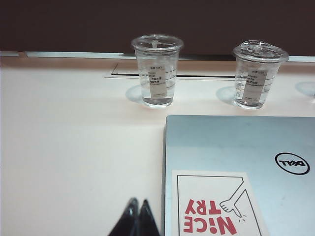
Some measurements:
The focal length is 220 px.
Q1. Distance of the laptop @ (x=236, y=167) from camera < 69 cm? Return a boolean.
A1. true

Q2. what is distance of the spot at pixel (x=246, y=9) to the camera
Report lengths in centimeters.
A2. 59.4 cm

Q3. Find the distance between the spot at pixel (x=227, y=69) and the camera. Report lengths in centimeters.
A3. 63.2 cm

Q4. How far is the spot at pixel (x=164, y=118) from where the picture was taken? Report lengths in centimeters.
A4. 41.6 cm

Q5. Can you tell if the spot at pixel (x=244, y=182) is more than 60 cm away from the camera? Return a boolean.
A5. false

